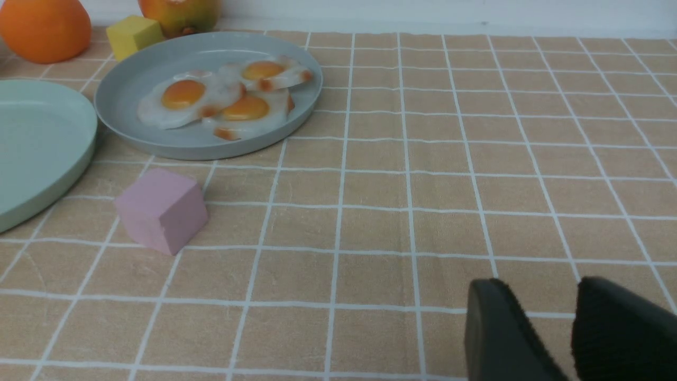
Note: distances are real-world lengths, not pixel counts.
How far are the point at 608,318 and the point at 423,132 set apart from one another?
303 millimetres

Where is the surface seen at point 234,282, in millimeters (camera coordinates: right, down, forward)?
(-66, 49, 279)

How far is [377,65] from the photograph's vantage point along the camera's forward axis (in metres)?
0.471

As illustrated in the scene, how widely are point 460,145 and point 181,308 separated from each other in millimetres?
235

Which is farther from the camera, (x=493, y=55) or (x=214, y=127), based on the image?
(x=493, y=55)

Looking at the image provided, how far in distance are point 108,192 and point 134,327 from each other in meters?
0.117

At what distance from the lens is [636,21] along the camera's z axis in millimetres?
513

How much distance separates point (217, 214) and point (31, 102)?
0.219 m

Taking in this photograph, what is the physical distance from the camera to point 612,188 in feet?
1.110

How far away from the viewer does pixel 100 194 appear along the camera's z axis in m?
0.332

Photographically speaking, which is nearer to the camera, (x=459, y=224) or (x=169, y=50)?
(x=459, y=224)

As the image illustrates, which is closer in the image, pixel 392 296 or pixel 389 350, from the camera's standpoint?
pixel 389 350

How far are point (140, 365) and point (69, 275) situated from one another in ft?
0.270

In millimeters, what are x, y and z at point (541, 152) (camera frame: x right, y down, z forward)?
(148, -36, 369)

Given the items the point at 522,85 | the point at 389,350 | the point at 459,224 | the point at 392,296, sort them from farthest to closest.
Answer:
the point at 522,85
the point at 459,224
the point at 392,296
the point at 389,350

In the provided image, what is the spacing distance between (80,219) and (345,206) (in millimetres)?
173

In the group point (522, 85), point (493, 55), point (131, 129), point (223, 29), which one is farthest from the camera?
point (223, 29)

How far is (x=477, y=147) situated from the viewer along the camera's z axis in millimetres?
373

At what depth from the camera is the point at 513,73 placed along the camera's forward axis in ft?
1.505

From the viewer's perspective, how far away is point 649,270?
285mm

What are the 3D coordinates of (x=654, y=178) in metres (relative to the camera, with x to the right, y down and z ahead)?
(0.219, -0.015, 0.346)

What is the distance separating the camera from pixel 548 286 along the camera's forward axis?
277 mm

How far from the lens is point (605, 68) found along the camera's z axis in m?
0.466
